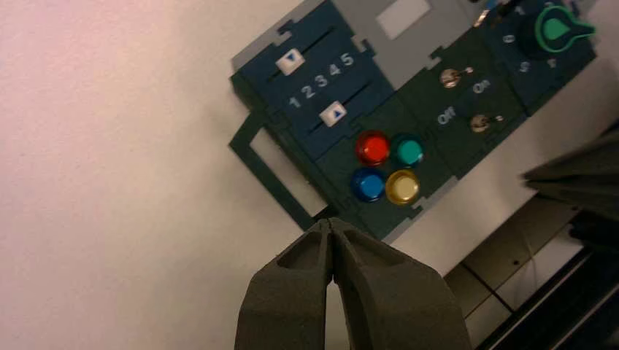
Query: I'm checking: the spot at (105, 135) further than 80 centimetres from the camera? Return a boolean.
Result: false
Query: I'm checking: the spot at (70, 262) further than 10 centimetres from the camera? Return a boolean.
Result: true
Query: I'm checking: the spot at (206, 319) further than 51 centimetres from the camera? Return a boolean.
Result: false
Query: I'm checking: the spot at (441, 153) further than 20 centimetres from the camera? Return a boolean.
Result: true
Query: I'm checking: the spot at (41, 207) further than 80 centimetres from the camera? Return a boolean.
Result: false
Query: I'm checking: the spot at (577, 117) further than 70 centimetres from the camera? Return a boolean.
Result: false
